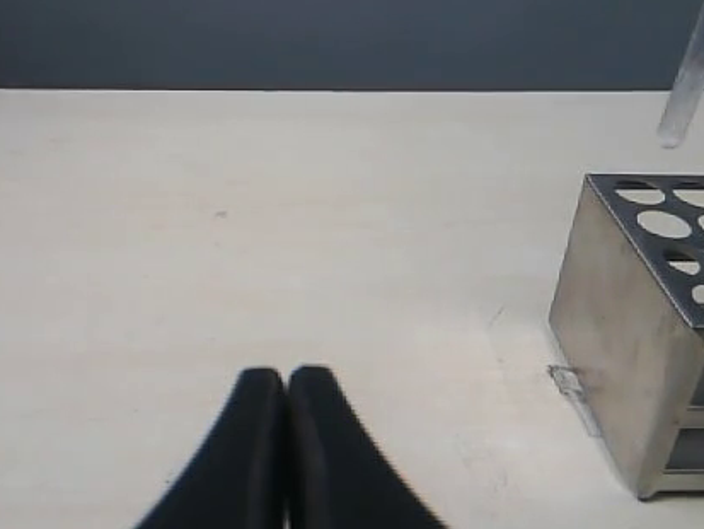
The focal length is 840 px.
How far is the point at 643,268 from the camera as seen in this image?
35.7cm

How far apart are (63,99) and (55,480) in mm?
394

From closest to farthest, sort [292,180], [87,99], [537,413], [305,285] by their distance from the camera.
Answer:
[537,413] → [305,285] → [292,180] → [87,99]

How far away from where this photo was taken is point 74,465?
353 mm

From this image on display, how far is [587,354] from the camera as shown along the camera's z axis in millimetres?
407

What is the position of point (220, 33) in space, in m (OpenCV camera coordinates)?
(-0.152, -0.268, 0.951)

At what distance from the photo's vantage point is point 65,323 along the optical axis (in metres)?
0.43

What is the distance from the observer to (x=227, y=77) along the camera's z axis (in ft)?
3.25

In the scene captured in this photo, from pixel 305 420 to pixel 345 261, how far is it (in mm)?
395

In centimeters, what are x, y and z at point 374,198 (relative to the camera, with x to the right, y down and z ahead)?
(1.5, -4.3, 55.5)

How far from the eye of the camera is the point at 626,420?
0.37 metres

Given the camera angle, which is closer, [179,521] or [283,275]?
[179,521]

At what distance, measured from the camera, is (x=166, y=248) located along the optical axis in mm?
493

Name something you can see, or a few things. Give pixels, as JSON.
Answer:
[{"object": "held tube", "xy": [703, 41]}]

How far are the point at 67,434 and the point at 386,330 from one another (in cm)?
16.7

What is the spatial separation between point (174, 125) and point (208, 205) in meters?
0.12

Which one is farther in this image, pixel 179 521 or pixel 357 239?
pixel 357 239

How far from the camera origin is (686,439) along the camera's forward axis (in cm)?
35.1
